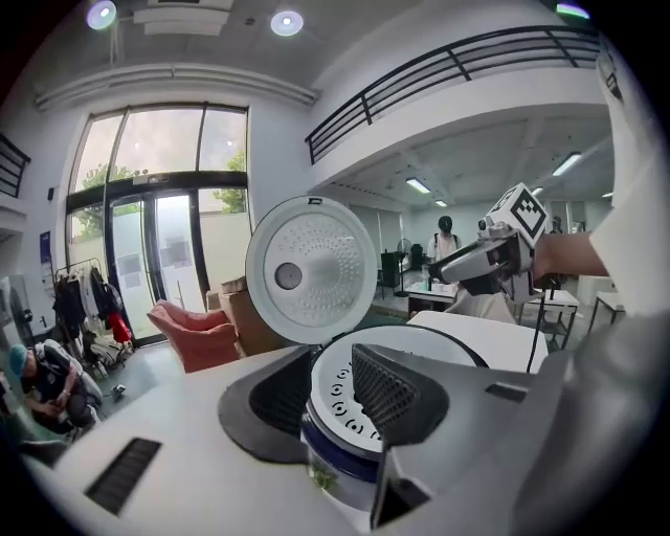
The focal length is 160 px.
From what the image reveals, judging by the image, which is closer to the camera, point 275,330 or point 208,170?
point 275,330

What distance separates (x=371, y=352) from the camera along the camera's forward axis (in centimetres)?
9.1

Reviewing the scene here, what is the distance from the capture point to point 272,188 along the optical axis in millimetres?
2708

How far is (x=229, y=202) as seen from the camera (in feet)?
8.562

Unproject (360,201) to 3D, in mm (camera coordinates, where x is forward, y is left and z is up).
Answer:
(4192, -807, 1847)

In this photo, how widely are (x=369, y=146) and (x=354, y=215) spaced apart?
8.289 ft

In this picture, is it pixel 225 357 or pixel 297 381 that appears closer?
pixel 297 381

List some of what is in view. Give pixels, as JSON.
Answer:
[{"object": "tray", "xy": [337, 404]}]

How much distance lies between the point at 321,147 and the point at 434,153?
237.3 centimetres

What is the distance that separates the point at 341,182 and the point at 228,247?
118.61 inches

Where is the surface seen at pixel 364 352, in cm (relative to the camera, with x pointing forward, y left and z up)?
(9.4, -2.1, -5.5)

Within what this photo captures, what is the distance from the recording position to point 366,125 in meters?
2.135

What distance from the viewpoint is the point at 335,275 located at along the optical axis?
0.309m

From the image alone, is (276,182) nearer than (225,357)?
No

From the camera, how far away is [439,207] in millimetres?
4339

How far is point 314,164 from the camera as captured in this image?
3040mm

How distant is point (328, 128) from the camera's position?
2.660 metres

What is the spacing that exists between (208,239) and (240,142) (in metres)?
2.121
